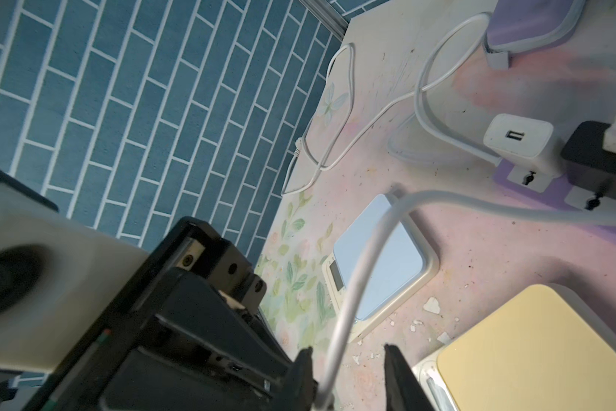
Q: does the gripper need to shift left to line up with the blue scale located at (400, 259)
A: no
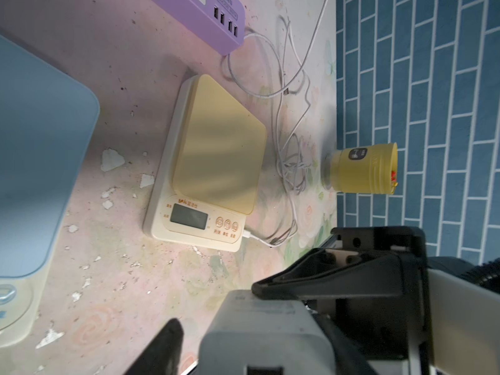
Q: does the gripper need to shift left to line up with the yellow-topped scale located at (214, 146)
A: yes
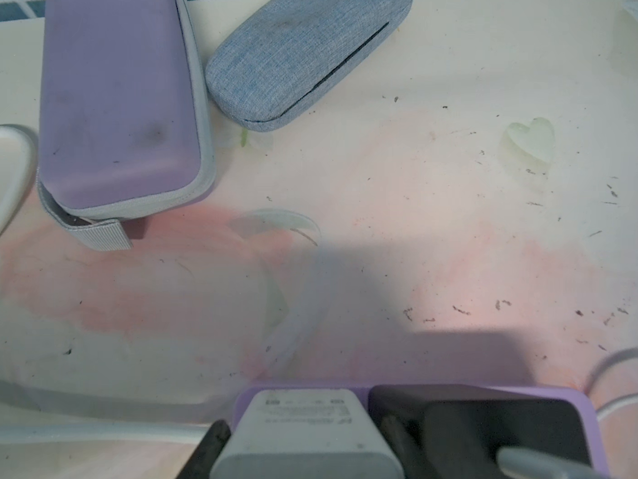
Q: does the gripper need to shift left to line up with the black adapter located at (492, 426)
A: no
